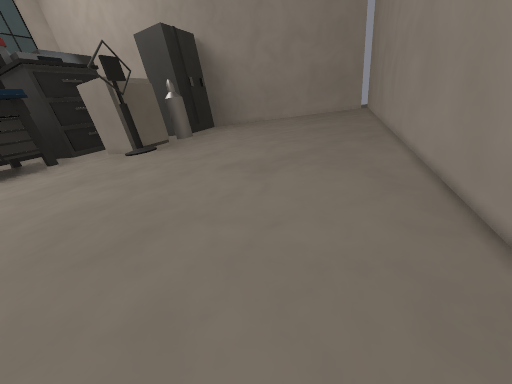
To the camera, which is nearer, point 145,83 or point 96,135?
point 145,83

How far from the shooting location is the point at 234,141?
81.40 inches

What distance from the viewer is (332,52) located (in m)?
3.042

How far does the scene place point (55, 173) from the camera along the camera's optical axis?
194.5cm

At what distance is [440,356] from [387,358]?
0.064 metres

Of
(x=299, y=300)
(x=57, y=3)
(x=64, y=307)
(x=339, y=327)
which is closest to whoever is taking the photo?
(x=339, y=327)

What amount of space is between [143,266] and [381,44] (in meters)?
2.808

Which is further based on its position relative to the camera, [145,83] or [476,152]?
[145,83]

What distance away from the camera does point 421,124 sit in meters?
0.849

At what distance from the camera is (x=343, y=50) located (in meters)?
2.980

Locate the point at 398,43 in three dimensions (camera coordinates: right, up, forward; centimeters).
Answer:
(96.0, 100.0, 131.2)

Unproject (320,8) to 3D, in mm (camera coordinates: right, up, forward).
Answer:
(952, 2710, 2876)

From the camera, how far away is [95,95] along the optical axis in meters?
2.303

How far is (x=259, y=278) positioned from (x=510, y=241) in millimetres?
490

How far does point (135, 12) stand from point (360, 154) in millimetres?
5482

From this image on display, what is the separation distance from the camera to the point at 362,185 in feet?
2.308

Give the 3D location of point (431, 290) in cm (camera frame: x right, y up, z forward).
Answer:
(29.1, -16.3, 32.3)

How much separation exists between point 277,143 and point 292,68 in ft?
8.102

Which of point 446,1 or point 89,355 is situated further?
point 446,1

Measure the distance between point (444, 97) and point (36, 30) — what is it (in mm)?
8259

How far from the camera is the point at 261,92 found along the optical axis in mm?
3712

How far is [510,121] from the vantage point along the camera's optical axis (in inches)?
15.18

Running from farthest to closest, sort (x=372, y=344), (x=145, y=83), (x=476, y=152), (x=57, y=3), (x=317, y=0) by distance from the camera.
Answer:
1. (x=57, y=3)
2. (x=317, y=0)
3. (x=145, y=83)
4. (x=476, y=152)
5. (x=372, y=344)
